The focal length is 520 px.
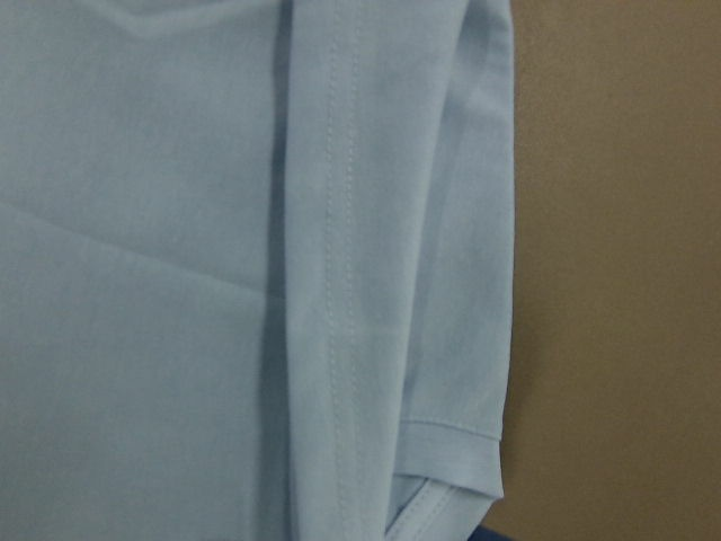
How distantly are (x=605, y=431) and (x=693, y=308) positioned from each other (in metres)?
0.058

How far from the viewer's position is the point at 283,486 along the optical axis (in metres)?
0.150

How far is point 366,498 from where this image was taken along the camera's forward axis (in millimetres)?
152

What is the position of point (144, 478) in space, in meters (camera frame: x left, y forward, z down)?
(0.058, 0.140, 0.056)

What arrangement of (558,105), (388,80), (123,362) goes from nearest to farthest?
(123,362), (388,80), (558,105)

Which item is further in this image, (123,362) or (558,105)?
(558,105)

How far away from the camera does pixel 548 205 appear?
0.586ft

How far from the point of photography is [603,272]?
184mm

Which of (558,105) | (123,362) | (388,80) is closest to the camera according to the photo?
(123,362)

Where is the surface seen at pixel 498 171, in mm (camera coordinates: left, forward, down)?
(-45, 172, -32)

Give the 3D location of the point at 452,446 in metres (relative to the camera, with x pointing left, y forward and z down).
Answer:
(-0.028, 0.160, 0.055)

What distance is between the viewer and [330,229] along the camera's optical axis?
6.01 inches

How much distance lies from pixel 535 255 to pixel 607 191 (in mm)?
38

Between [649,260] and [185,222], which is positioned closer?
[185,222]

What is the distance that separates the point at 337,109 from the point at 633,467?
16.0 cm

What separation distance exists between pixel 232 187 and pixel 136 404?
64 mm

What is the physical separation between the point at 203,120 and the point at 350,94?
0.044 m

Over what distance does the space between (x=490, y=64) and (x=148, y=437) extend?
15.5cm

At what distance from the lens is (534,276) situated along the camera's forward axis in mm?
177

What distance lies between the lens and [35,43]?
0.445ft

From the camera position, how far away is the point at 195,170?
0.476 ft

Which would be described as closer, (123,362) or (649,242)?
(123,362)

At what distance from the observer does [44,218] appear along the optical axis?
136 mm
